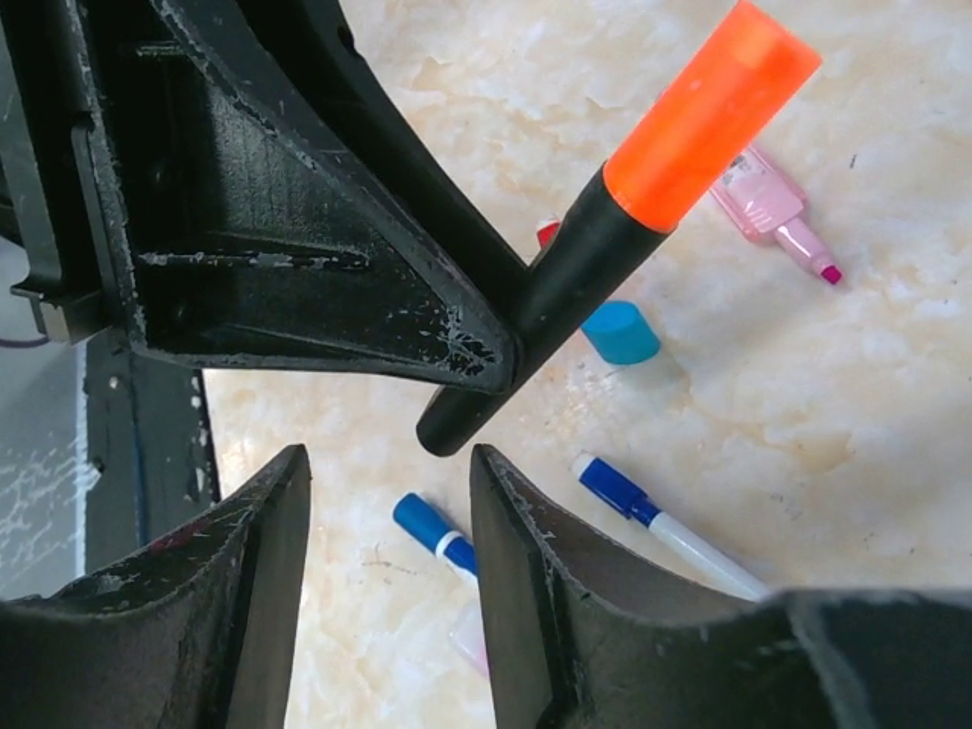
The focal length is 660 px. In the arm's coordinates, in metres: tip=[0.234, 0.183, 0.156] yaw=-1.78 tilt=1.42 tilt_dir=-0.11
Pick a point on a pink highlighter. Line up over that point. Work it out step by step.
Pink highlighter: at (755, 190)
Where the gripper would land: (593, 582)
Error right in the image ~ 0.096 m
Error up in the image ~ 0.144 m
Image right, in the arm's axes = (cos(yaw), sin(yaw)) = (cos(-1.78), sin(-1.78)) = (-0.208, -0.978)
Image up, in the arm's axes = (-sin(yaw), cos(yaw)) = (0.978, -0.208)
Move = error right * image right + error up * image up = 0.096 * (-0.208, -0.978) + 0.144 * (0.978, -0.208) = (0.121, -0.124) m
Target = tip + move = (0.234, 0.183) + (0.121, -0.124) = (0.355, 0.059) m
Distance to move = sqrt(0.121**2 + (-0.124)**2) = 0.173 m
Lined up before the move (within 0.02 m)? 0.173 >= 0.02, so no
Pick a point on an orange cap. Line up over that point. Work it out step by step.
Orange cap: at (755, 64)
Where the gripper would land: (593, 582)
Error right in the image ~ 0.087 m
Error up in the image ~ 0.027 m
Image right, in the arm's axes = (cos(yaw), sin(yaw)) = (cos(-1.78), sin(-1.78)) = (-0.208, -0.978)
Image up, in the arm's axes = (-sin(yaw), cos(yaw)) = (0.978, -0.208)
Move = error right * image right + error up * image up = 0.087 * (-0.208, -0.978) + 0.027 * (0.978, -0.208) = (0.008, -0.091) m
Target = tip + move = (0.234, 0.183) + (0.008, -0.091) = (0.242, 0.092) m
Distance to move = sqrt(0.008**2 + (-0.091)**2) = 0.091 m
Lined up before the move (within 0.02 m)? 0.091 >= 0.02, so no
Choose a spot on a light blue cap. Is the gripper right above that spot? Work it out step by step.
Light blue cap: at (620, 334)
Where the gripper would land: (593, 582)
Error right in the image ~ 0.033 m
Error up in the image ~ 0.090 m
Image right, in the arm's axes = (cos(yaw), sin(yaw)) = (cos(-1.78), sin(-1.78)) = (-0.208, -0.978)
Image up, in the arm's axes = (-sin(yaw), cos(yaw)) = (0.978, -0.208)
Move = error right * image right + error up * image up = 0.033 * (-0.208, -0.978) + 0.090 * (0.978, -0.208) = (0.081, -0.051) m
Target = tip + move = (0.234, 0.183) + (0.081, -0.051) = (0.315, 0.132) m
Distance to move = sqrt(0.081**2 + (-0.051)**2) = 0.096 m
Lined up (within 0.02 m)? 0.096 >= 0.02, so no
